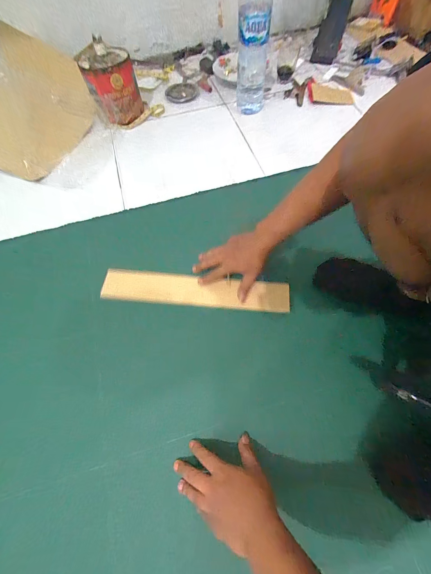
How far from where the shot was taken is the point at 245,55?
0.663m

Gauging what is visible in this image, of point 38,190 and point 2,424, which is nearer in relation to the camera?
point 2,424

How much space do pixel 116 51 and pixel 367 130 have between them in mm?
757

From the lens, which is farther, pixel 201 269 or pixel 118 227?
pixel 118 227

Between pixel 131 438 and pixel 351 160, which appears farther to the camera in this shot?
pixel 131 438

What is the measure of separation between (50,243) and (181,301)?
0.374 m

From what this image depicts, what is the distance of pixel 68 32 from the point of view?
907mm

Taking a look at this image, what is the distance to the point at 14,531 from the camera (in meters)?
0.453

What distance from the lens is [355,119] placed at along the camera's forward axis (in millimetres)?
856

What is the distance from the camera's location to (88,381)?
58.6 centimetres

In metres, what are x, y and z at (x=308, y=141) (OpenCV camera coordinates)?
(0.342, -0.536, 0.887)

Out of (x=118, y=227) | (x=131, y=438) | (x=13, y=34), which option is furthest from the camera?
(x=13, y=34)

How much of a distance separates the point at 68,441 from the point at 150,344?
26.9 cm

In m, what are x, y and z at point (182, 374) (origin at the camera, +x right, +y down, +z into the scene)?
(-0.089, 0.238, 0.656)

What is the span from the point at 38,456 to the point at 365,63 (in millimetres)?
1573

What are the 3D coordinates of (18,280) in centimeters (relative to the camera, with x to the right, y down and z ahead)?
(-47.0, -1.5, 57.7)

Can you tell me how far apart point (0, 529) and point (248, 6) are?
1.270 metres

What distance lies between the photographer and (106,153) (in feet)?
2.321

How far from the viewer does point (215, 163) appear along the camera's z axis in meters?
1.006

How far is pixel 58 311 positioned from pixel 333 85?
1.140 m

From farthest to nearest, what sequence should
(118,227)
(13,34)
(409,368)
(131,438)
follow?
1. (13,34)
2. (118,227)
3. (131,438)
4. (409,368)

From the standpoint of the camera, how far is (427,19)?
92.6 centimetres

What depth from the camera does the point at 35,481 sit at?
0.485m
